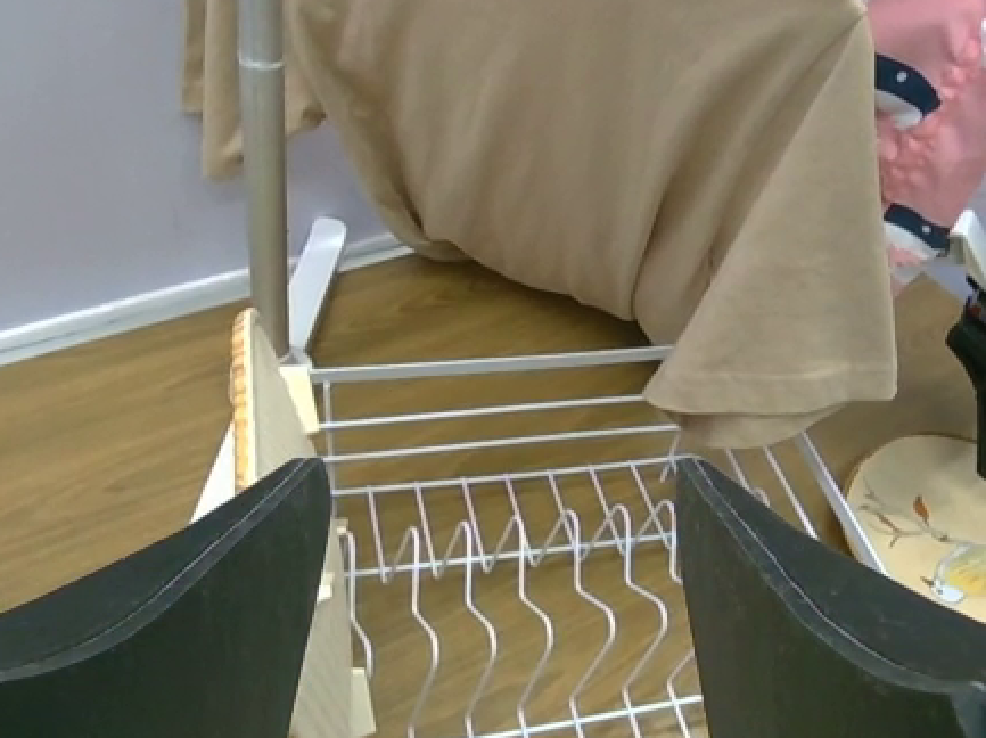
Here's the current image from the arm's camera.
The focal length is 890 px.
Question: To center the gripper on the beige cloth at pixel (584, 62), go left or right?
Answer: Should be right.

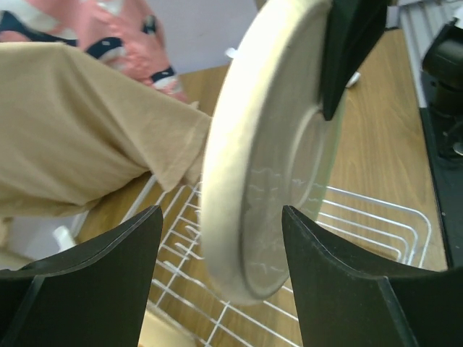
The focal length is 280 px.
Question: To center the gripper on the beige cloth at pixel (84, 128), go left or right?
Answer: Should be left.

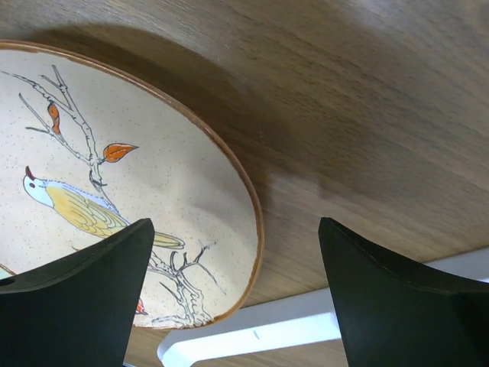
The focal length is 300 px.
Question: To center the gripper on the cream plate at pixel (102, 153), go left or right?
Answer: Should be left.

